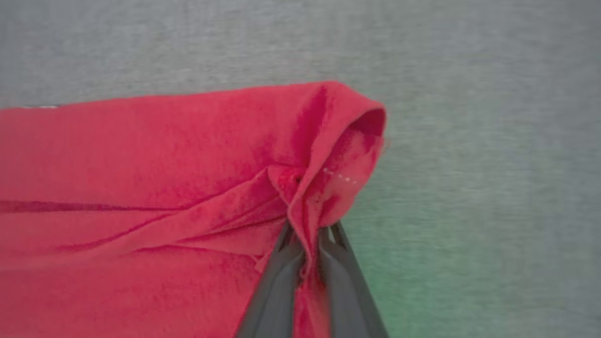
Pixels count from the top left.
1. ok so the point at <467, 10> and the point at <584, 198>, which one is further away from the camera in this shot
Seen from the camera, of the point at <467, 10> and the point at <584, 198> the further one is the point at <467, 10>.
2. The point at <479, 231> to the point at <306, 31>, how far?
The segment joining the point at <479, 231> and the point at <306, 31> has a length of 13.6 centimeters.
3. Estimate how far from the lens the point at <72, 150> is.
The depth of the point at <72, 150> is 12.3 centimeters.
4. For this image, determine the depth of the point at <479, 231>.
Looking through the camera, the point at <479, 231> is about 11.5 centimeters away.
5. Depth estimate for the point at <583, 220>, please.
The distance between the lens and the point at <583, 220> is 11.1 centimeters.
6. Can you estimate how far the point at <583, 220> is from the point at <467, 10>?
Straight-line distance, the point at <467, 10> to the point at <583, 220>: 12.2 centimeters.
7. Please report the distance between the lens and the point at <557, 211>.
The distance from the camera to the point at <557, 211> comes out to 11.2 centimeters.
